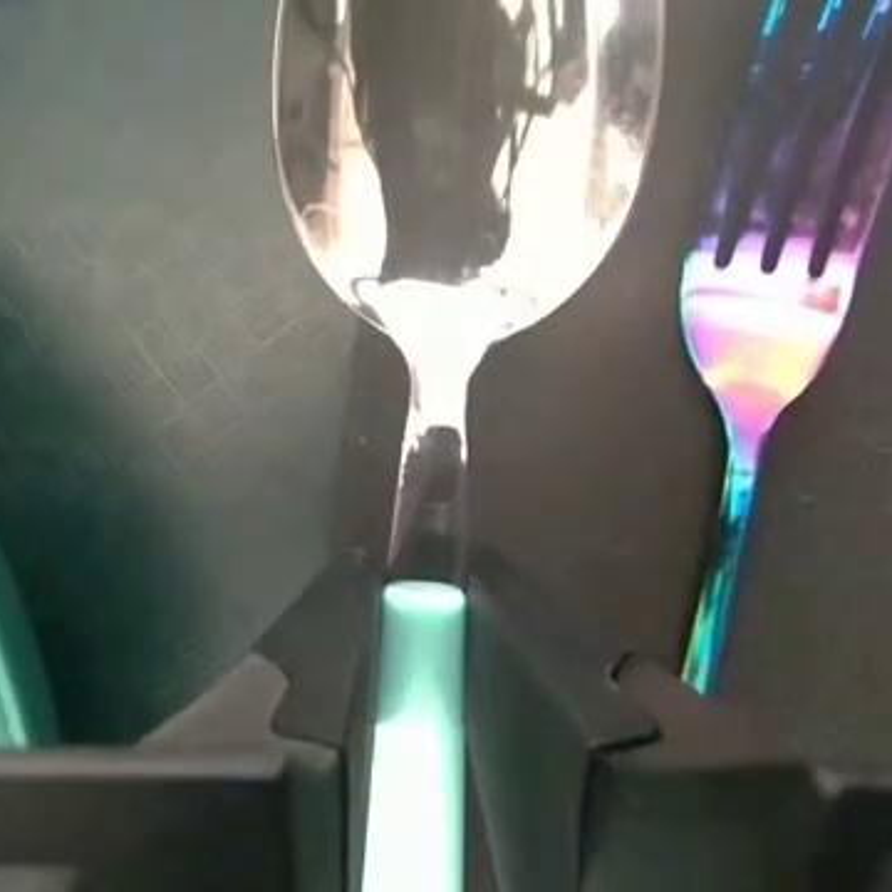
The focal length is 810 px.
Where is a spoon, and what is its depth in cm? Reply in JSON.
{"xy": [467, 107], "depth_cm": 9.1}
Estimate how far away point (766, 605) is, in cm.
11.7
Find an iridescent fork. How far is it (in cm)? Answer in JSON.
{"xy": [846, 60], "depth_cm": 10.5}
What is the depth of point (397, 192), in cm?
9.4
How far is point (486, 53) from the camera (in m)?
0.090
